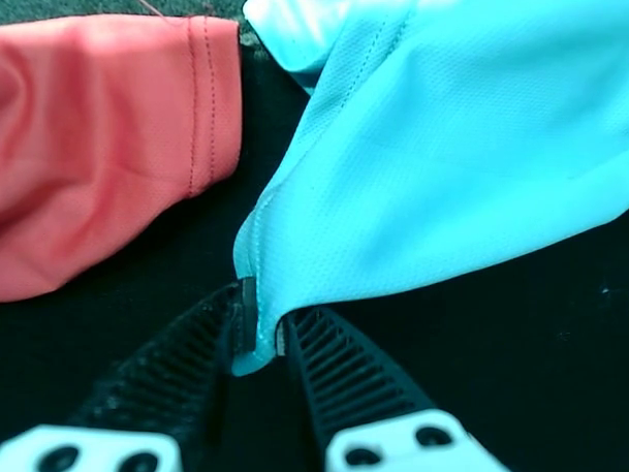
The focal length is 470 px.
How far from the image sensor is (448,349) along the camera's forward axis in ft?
0.72

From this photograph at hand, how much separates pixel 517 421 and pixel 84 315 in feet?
0.69

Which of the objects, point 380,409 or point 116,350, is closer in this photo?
point 380,409

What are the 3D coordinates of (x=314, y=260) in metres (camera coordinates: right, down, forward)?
(0.000, 0.007, 0.135)

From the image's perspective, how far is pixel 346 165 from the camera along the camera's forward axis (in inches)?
5.70

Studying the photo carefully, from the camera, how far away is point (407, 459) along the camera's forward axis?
0.244ft

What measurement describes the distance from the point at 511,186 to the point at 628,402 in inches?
5.42

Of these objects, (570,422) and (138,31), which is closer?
(138,31)

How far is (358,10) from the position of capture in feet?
0.51

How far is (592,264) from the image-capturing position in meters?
0.21

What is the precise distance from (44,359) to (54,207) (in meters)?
0.09

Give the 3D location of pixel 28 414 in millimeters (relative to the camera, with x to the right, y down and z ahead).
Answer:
(-145, 90, 237)

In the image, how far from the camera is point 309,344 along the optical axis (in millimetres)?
112

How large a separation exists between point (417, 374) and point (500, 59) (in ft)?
0.46

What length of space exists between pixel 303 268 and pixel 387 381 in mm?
46

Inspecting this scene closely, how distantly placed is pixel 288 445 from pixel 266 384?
0.04 meters

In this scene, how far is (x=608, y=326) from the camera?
214mm

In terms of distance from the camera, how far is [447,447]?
77 mm

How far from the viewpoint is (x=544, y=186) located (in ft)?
0.55

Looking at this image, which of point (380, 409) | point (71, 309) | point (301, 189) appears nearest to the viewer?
point (380, 409)

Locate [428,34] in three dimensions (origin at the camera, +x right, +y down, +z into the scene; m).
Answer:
(0.037, -0.066, 0.154)

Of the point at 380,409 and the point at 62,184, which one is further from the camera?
the point at 62,184

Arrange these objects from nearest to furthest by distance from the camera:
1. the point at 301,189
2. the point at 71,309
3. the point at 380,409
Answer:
the point at 380,409
the point at 301,189
the point at 71,309
